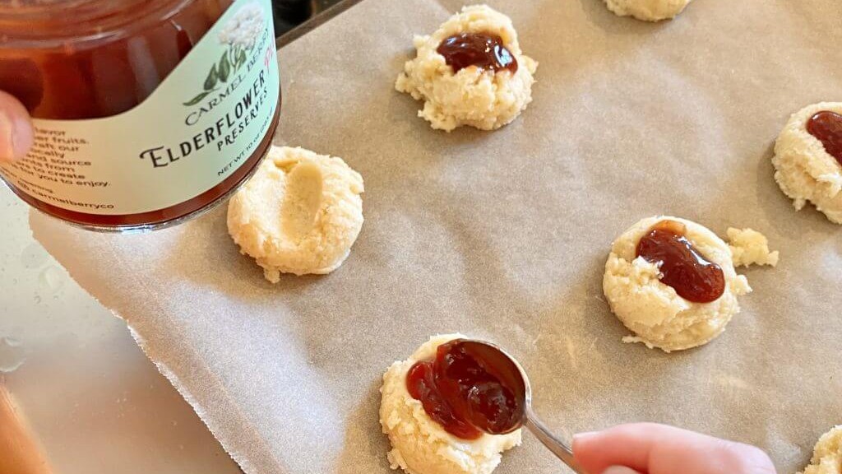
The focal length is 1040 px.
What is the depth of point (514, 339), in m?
0.33
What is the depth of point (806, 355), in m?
0.33
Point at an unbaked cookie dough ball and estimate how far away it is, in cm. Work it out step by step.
Position in the image: (672, 283)
Endpoints: (611, 246), (729, 318)
Size in pixels = √((729 - 611)² + (318 - 246)²) = 138 px
Actual size ≈ 4.4 cm
Depth = focal length × actual size / size in pixels = 1040 × 4.4 / 138 = 33.2 cm
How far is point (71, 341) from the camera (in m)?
0.34
